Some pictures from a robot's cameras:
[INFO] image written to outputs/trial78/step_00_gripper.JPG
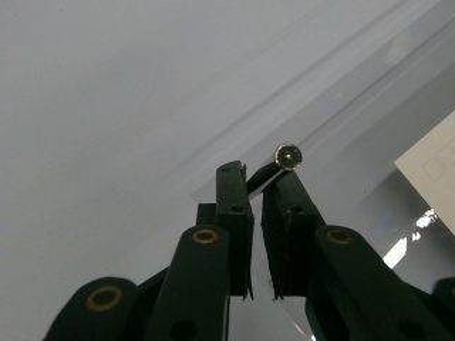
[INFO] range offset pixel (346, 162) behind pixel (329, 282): 0.113 m
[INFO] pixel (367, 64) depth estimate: 0.202 m
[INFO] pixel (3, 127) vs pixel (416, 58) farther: pixel (416, 58)
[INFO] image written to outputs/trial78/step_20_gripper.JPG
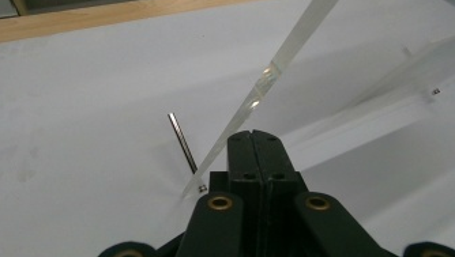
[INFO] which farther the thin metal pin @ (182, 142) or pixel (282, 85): pixel (282, 85)
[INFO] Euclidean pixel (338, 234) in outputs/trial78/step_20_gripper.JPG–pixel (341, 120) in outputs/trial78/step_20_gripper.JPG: 0.277 m
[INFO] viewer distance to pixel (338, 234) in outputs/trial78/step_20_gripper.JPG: 0.061 m
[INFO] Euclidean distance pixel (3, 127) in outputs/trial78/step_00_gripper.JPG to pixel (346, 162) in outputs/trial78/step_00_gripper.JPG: 0.199 m
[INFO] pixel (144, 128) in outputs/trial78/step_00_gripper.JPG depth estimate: 0.179 m
